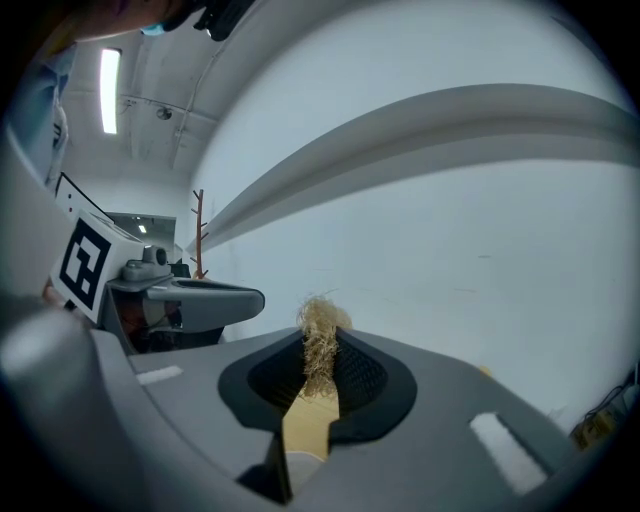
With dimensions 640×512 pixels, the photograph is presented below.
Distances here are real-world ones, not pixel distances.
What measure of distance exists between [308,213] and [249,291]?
21.66 inches

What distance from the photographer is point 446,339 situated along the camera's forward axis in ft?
1.087

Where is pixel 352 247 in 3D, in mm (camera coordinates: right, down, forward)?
(110, -19, 519)

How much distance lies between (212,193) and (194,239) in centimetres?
89.5

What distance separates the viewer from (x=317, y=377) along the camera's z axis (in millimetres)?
89

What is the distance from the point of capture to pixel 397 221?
1.399 feet

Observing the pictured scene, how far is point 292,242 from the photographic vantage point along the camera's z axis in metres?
0.695

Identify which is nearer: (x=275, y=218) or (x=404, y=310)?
(x=404, y=310)

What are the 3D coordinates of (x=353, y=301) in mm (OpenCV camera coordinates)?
(116, 174, 517)

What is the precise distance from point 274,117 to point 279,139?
19.0 cm

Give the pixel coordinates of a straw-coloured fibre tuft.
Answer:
(323, 318)

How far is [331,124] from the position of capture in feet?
1.240

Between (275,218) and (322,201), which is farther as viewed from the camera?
(275,218)

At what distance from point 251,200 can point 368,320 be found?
863mm

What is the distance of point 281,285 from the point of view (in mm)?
751

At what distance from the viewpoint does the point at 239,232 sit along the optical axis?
104.4 cm

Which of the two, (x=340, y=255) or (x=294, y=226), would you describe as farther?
(x=294, y=226)

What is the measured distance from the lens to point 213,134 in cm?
133.8
